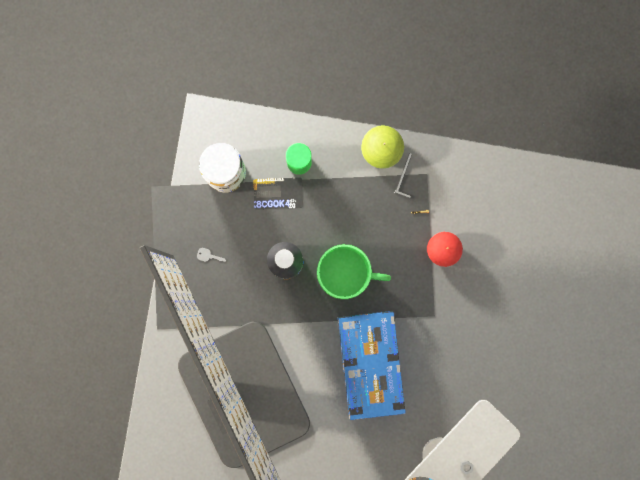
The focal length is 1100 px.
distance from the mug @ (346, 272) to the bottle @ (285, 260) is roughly 0.2 m
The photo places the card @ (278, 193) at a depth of 2.0 m.
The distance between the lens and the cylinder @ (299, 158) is 1.9 m.
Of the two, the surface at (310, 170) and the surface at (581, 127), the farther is the surface at (581, 127).
